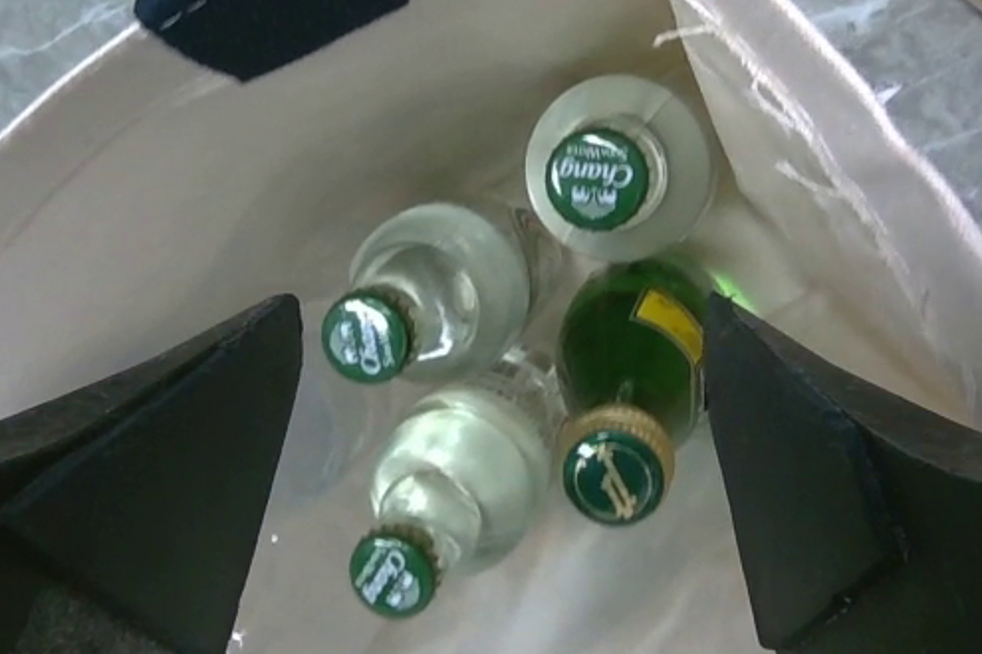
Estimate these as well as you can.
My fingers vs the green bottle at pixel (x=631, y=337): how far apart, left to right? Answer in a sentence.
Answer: The side offset from the fingertips to the green bottle at pixel (x=631, y=337) works out to 3.9 cm to the right.
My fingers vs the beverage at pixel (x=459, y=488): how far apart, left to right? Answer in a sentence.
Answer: The side offset from the fingertips to the beverage at pixel (x=459, y=488) works out to 1.6 cm to the left.
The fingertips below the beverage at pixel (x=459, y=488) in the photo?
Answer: No.
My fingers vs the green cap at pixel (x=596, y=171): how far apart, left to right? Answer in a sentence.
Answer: The side offset from the fingertips to the green cap at pixel (x=596, y=171) works out to 2.3 cm to the right.
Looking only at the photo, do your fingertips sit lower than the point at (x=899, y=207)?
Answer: Yes.
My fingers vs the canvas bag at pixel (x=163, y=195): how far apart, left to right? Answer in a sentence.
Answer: The side offset from the fingertips to the canvas bag works out to 8.1 cm to the left.
